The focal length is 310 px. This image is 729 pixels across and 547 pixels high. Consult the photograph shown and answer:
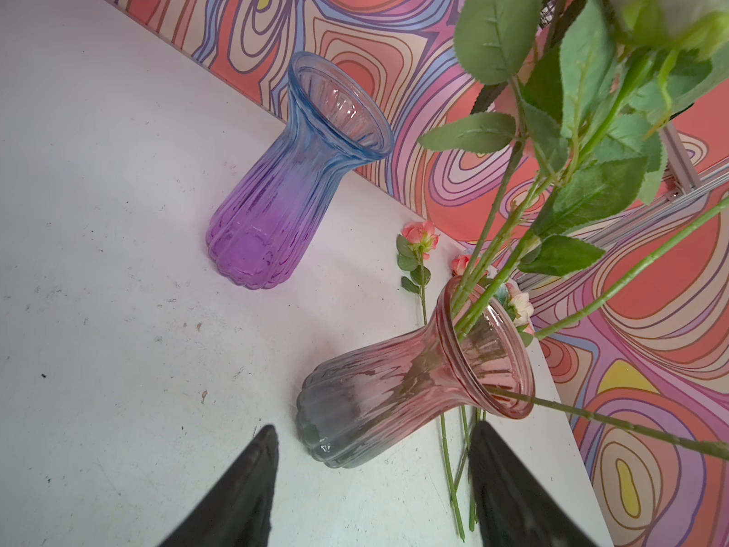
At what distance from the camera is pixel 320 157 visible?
242 millimetres

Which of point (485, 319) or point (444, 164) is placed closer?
point (485, 319)

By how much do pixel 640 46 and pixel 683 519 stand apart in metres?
0.813

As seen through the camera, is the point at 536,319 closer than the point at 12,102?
No

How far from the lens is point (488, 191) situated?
741 mm

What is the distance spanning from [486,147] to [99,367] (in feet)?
1.072

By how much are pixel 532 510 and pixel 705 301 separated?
89.3 centimetres

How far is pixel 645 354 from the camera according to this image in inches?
26.69

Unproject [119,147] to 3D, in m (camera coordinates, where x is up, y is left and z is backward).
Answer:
(0.134, 0.277, -0.353)

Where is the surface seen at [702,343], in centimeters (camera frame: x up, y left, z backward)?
(-13.4, -69.7, -61.0)

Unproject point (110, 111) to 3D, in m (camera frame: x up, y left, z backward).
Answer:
(0.179, 0.299, -0.366)

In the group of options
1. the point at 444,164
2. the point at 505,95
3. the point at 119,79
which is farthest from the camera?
the point at 444,164

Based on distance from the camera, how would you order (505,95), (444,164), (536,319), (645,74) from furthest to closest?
(536,319) > (444,164) > (505,95) > (645,74)

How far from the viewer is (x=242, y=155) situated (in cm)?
46.8

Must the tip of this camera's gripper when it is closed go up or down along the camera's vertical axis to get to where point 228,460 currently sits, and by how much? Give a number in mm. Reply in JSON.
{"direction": "down", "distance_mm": 104}

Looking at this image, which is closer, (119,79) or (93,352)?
(93,352)

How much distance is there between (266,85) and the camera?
566 mm

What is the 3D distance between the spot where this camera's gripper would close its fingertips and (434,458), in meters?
0.379

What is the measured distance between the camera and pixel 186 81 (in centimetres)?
47.0

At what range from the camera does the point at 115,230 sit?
0.307 metres

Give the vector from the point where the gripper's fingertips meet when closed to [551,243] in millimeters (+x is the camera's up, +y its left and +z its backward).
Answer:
(66, -110, -83)

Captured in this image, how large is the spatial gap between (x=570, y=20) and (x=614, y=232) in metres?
0.875

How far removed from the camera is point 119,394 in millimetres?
251

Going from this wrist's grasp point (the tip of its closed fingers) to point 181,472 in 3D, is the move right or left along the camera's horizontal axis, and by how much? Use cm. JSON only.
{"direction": "left", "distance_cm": 14.8}

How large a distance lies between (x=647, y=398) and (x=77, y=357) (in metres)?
0.952

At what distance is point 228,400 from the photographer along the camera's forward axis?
11.66 inches

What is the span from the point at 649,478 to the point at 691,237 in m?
0.506
